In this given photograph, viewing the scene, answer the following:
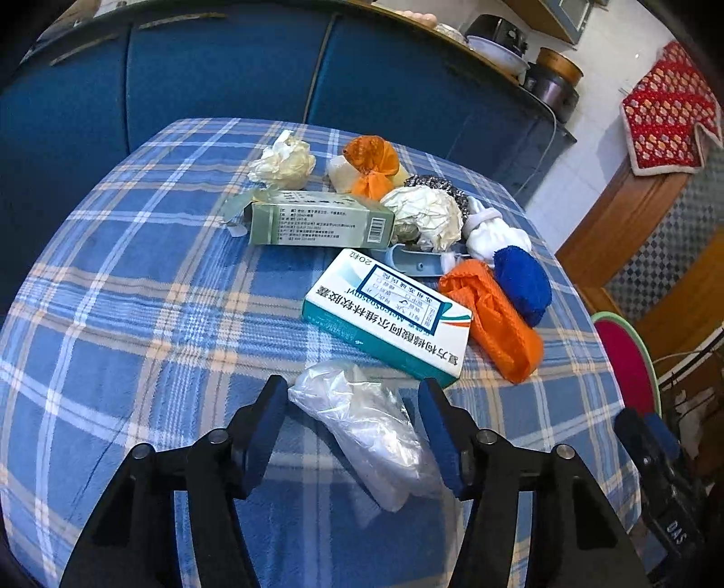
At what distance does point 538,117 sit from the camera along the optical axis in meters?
0.70

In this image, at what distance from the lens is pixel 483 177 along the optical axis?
41.6 cm

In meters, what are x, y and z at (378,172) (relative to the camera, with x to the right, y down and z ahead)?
(0.020, -0.120, 0.223)

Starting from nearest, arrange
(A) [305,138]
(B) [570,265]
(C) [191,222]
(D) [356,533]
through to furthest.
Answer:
(D) [356,533], (C) [191,222], (A) [305,138], (B) [570,265]

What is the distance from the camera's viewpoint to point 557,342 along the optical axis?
7.92 inches

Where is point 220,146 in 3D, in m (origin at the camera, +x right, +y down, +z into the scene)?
(-0.155, -0.187, 0.255)

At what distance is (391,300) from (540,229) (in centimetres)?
148.2

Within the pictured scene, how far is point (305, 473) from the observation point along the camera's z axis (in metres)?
0.10

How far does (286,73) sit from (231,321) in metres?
0.53

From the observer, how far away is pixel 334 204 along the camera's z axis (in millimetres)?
153

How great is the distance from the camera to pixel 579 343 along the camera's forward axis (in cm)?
21.1

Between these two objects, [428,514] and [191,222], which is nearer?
[428,514]

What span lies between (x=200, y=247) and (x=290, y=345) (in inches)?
3.72

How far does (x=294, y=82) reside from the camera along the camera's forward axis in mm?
406

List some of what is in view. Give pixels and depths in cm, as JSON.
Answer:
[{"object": "tablecloth", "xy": [135, 316], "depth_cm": 12.1}, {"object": "crumpled plastic bag", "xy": [362, 420], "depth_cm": 10.1}]

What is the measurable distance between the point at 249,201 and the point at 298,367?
90mm

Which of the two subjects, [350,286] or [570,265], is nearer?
[350,286]

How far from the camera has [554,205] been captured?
108.7 centimetres
